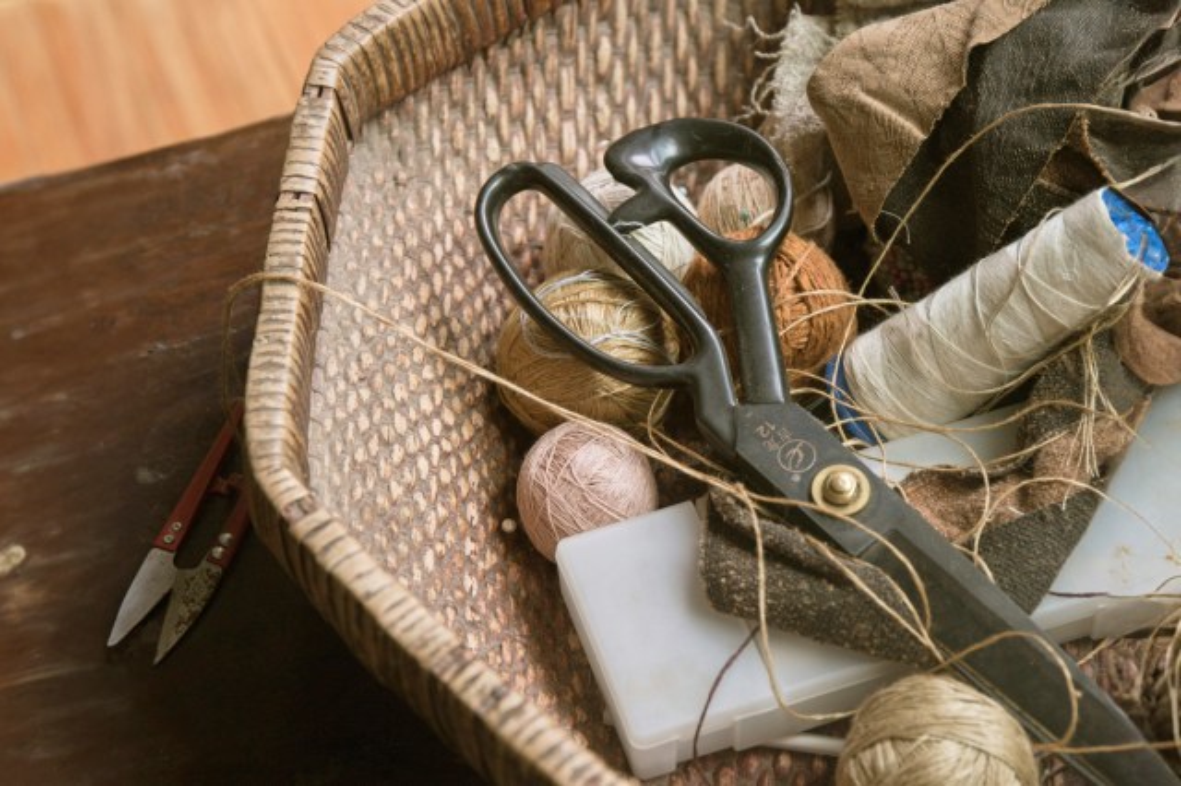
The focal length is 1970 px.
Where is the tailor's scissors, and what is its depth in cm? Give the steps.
Pixel: (168, 545)
Opposite edges: (155, 661), (240, 404)
Apparent span = √((240 - 155)² + (661 - 404)²) = 271 px
Physical span ≈ 9.5 cm
Distance from the camera = focal length · physical span / apparent span = 1970 · 9.5 / 271 = 69.1 cm
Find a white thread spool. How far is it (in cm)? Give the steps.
Pixel: (997, 318)
Opposite edges: (849, 414), (1145, 222)
Apparent span = √((1145 - 849)² + (414 - 222)²) = 353 px
Physical span ≈ 11.1 cm
Distance from the camera = focal length · physical span / apparent span = 1970 · 11.1 / 353 = 61.9 cm
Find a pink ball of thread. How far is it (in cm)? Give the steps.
Pixel: (582, 484)
Opposite edges: (517, 508), (644, 458)
Apparent span = √((644 - 517)² + (508 - 458)²) = 136 px
Physical span ≈ 4.4 cm
Distance from the camera = focal length · physical span / apparent span = 1970 · 4.4 / 136 = 63.7 cm
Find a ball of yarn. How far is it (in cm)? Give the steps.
Pixel: (571, 375)
Opposite edges: (501, 388), (674, 323)
Apparent span = √((674 - 501)² + (388 - 323)²) = 185 px
Physical span ≈ 6.1 cm
Distance from the camera = focal length · physical span / apparent span = 1970 · 6.1 / 185 = 65.0 cm
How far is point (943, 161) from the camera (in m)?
0.664
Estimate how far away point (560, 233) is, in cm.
67.5
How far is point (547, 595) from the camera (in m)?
0.664
